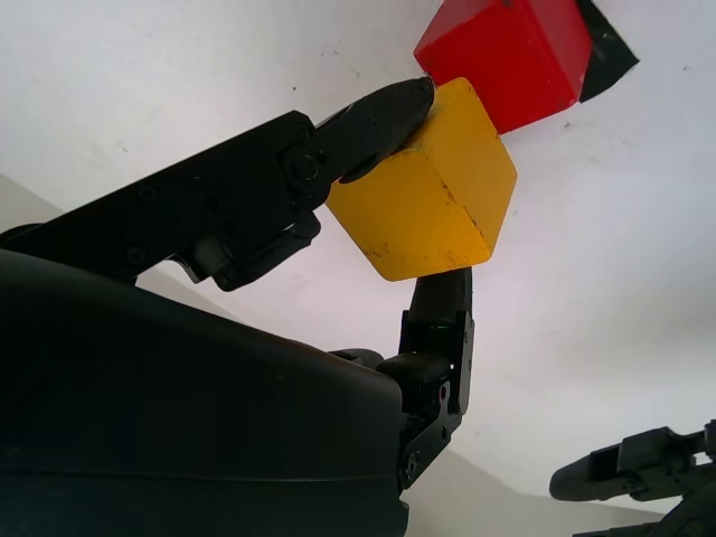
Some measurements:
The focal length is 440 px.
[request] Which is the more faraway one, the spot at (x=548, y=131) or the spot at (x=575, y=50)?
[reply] the spot at (x=548, y=131)
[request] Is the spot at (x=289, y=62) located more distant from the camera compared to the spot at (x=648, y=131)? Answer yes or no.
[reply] yes
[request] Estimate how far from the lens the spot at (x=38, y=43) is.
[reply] 325 millimetres
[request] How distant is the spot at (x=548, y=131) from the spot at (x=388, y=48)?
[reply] 95 millimetres
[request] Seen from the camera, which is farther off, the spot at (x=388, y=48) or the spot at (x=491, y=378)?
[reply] the spot at (x=491, y=378)
